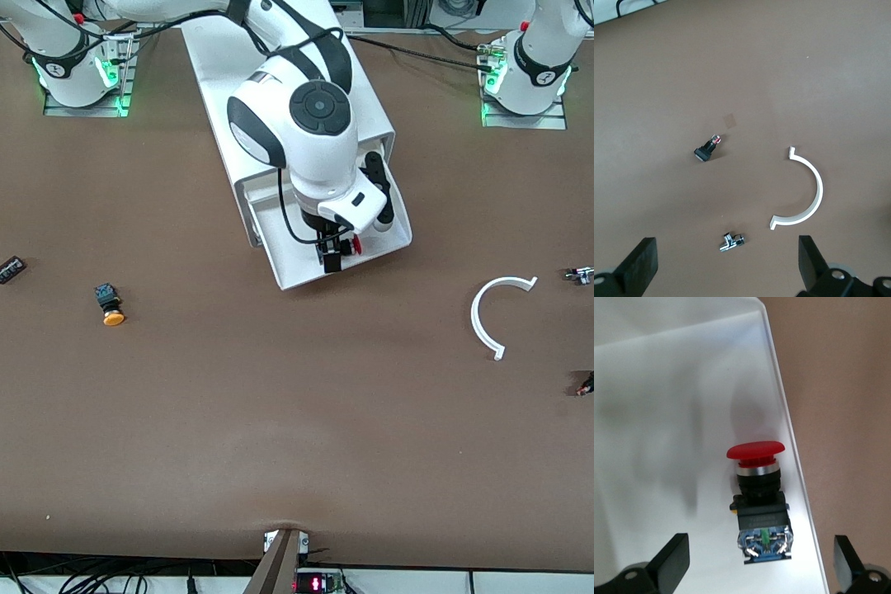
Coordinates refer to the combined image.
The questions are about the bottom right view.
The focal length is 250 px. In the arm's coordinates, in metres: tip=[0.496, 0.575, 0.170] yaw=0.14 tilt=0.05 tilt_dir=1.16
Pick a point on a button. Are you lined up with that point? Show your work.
Button: at (759, 501)
Going straight down, the gripper lands at: (763, 541)
Gap right in the picture: about -0.002 m
Gap up in the picture: about 0.027 m
Picture right, in the arm's axes = (cos(yaw), sin(yaw)) = (cos(0.14), sin(0.14)) = (0.990, 0.140)
Picture up, in the arm's axes = (-sin(yaw), cos(yaw)) = (-0.140, 0.990)
Move = gap right * picture right + gap up * picture up = -0.002 * (0.990, 0.140) + 0.027 * (-0.140, 0.990) = (-0.006, 0.026) m
New position = tip + move = (0.496, 0.575) + (-0.006, 0.026) = (0.490, 0.601) m
Distance to move = sqrt((-0.006)^2 + 0.026^2) = 0.027 m
Lined up (within 0.02 m)? 0.027 >= 0.02, so no
